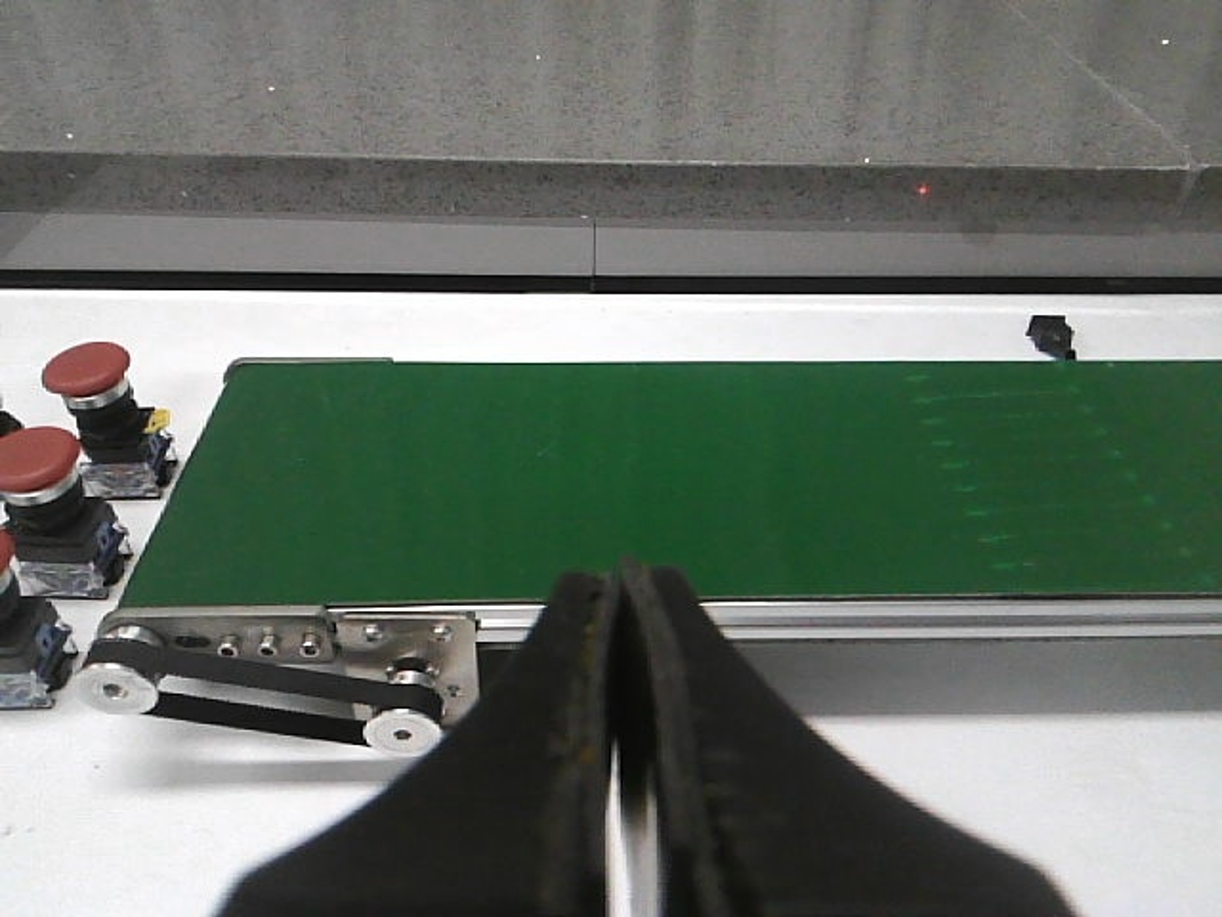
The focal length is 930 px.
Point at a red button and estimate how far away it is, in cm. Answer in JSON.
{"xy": [83, 371], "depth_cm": 43.5}
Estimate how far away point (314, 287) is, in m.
0.639
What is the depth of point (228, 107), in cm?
63.2
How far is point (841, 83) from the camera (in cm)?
70.0
